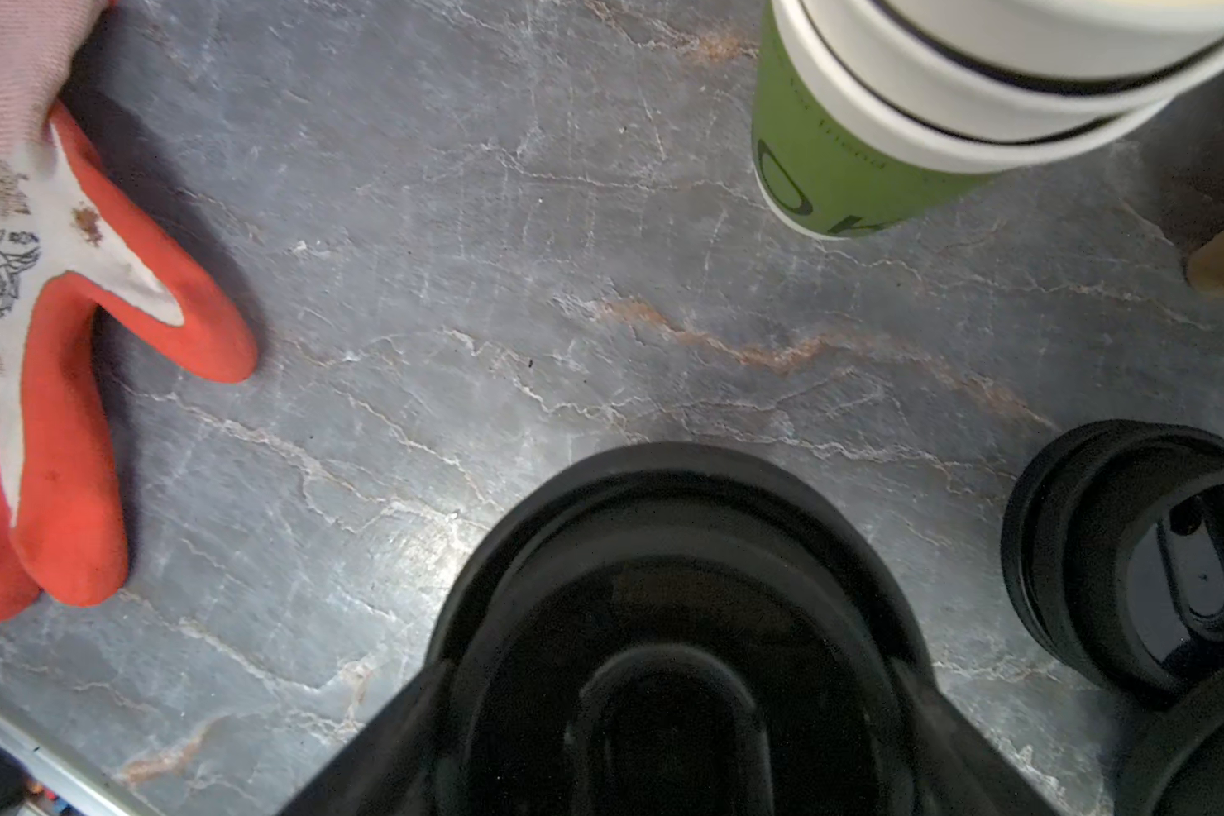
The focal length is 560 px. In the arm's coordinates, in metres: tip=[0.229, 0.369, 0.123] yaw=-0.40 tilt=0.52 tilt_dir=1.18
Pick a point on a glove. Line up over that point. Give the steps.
Glove: at (15, 242)
Going straight down, the gripper lands at: (664, 699)
Offset right in the picture ≈ -0.224 m
Offset up in the picture ≈ 0.099 m
Picture right, in the arm's axes = (cos(yaw), sin(yaw)) = (cos(-0.40), sin(-0.40)) = (0.921, -0.389)
Picture up, in the arm's axes = (-sin(yaw), cos(yaw)) = (0.389, 0.921)
Move = offset right · picture right + offset up · picture up = -0.224 · (0.921, -0.389) + 0.099 · (0.389, 0.921) = (-0.168, 0.178) m
Goal = tip + move = (0.229, 0.369) + (-0.168, 0.178) = (0.061, 0.547) m
Distance to move = √((-0.168)² + 0.178²) = 0.245 m
Lined up before the move (within 0.02 m)? 0.245 ≥ 0.02, so no
